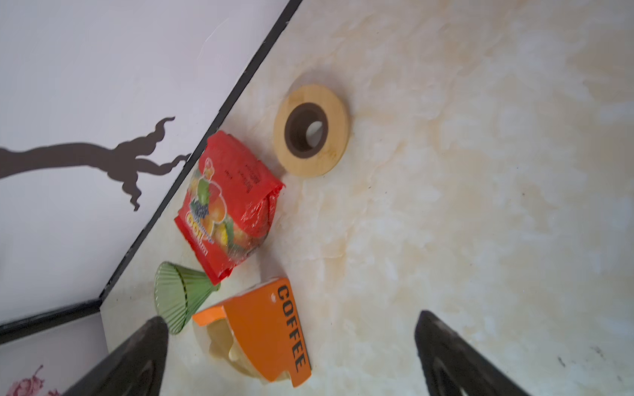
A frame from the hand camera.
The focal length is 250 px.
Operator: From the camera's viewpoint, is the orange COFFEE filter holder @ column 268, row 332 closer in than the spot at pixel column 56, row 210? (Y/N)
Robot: Y
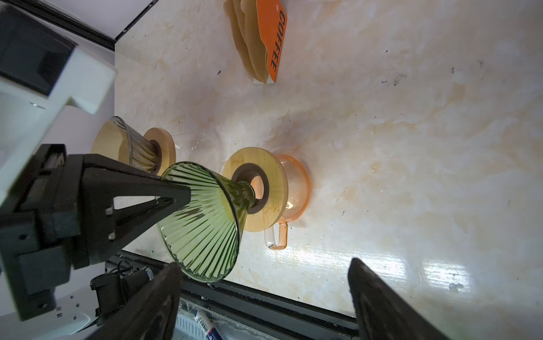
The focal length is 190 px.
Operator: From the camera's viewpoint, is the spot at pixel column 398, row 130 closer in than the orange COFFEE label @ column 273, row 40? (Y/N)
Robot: Y
